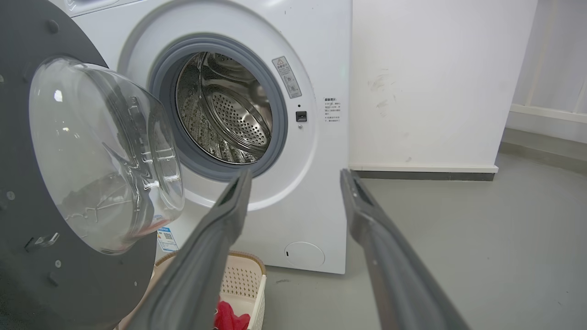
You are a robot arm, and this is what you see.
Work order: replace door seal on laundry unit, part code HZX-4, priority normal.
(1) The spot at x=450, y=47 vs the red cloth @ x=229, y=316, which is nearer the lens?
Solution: The red cloth @ x=229, y=316.
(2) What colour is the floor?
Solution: Grey
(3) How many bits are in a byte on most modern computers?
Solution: Eight bits
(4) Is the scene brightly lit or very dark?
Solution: Brightly lit
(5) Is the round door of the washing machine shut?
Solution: No, it's open.
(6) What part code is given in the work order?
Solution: HZX-4
